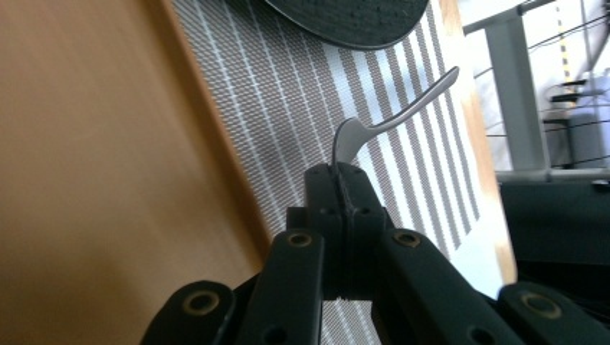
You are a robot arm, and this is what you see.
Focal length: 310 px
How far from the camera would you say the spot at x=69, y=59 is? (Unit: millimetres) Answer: That's 90 mm.
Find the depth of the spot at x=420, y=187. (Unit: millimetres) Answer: I'd say 225 mm.
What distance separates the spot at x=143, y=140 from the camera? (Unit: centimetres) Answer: About 10.2 cm from the camera.
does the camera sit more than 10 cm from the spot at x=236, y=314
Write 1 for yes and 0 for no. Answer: 0
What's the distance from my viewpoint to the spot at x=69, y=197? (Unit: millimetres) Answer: About 89 mm from the camera.
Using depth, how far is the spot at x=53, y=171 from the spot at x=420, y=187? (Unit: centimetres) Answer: Best guess: 20.7 cm.
